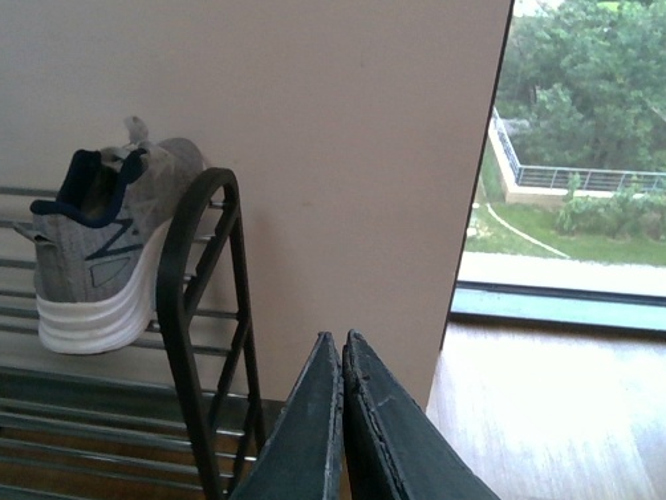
Question: How far is point 338,183 from me, looking through this camera (centimetres)? Tell me briefly.
Answer: Point 338,183 lies at roughly 54.7 centimeters from the camera.

Question: what is the distance from camera to point 372,194 minus the distance to point 177,361
In centimetres, please. Use a full sentence.
Answer: The distance from the camera to point 372,194 exceeds that to point 177,361 by 14.8 centimeters.

Question: For my depth test, please say which of point 563,407 and point 390,460 is the farther object. Use a full sentence.
Answer: Of point 563,407 and point 390,460, the more distant from the viewpoint is point 563,407.

Question: Which of point 471,409 or point 356,340 is the shorter distance from the camera? Use a full sentence.
Answer: When point 471,409 and point 356,340 are compared by distance to the camera, the closer is point 356,340.

